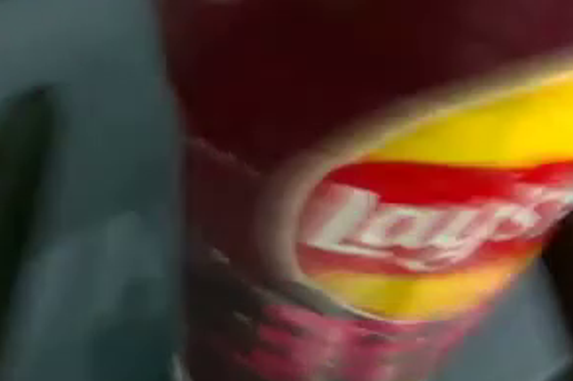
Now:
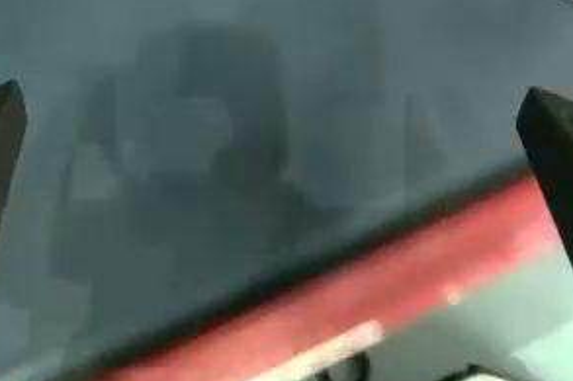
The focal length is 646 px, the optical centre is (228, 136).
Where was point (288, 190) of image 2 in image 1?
out of view
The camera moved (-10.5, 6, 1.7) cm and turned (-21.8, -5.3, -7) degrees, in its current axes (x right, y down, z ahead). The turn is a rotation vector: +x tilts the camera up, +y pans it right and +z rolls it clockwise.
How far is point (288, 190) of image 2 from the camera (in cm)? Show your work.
Match in image 1: out of view, so can't triangulate
Depth by eye ≈ 18.4 cm
